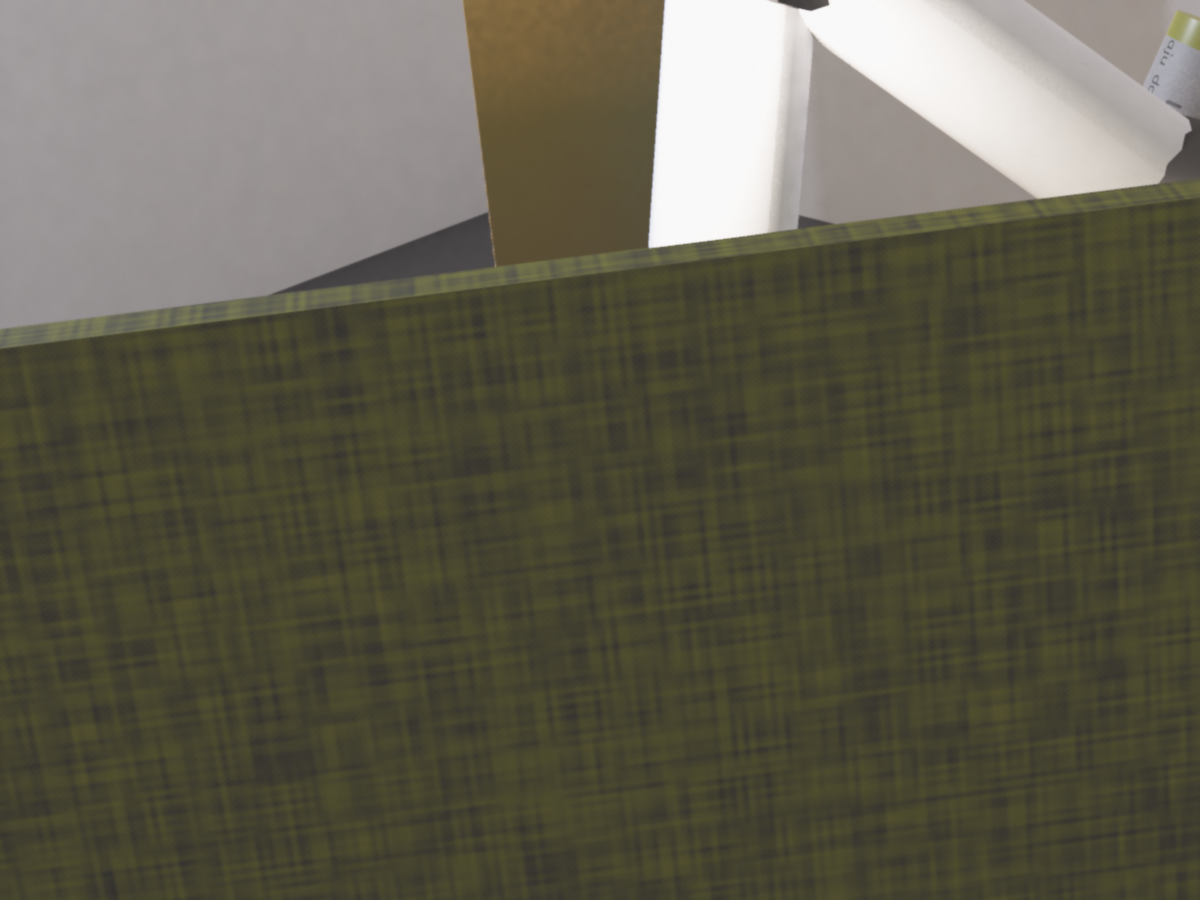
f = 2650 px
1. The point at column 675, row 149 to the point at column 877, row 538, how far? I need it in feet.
The vector from the point at column 675, row 149 to the point at column 877, row 538 has a length of 1.3 feet.
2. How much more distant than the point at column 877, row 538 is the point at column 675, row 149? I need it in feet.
In this image, the point at column 675, row 149 is behind the point at column 877, row 538 by roughly 1.1 feet.
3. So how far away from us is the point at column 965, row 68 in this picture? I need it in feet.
The point at column 965, row 68 sits 4.3 feet from the camera.
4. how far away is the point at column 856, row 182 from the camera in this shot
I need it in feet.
The point at column 856, row 182 has a depth from the camera of 15.0 feet.
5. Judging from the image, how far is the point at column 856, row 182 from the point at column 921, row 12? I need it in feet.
As the crow flies, the point at column 856, row 182 to the point at column 921, row 12 is 10.8 feet.
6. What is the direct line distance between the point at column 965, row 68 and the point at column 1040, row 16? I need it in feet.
The 3D distance between the point at column 965, row 68 and the point at column 1040, row 16 comes to 0.2 feet.
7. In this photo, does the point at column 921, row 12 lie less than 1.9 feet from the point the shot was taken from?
No.
